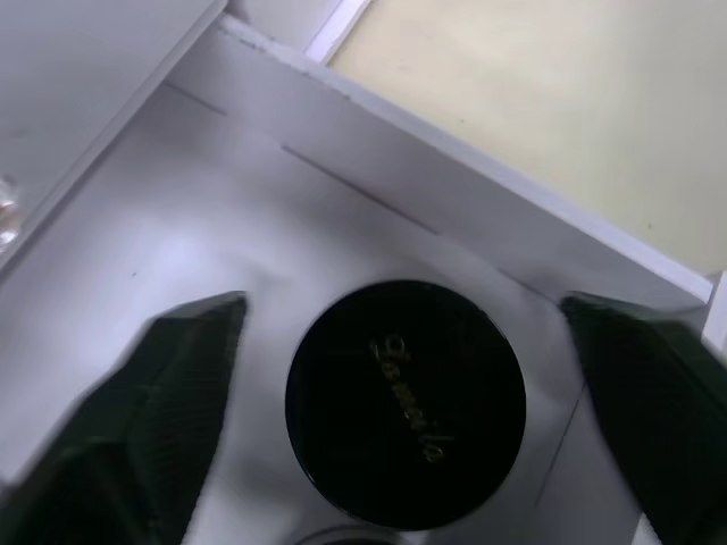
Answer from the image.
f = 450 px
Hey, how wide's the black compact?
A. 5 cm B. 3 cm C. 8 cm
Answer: A. 5 cm
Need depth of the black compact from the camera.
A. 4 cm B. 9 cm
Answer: B. 9 cm
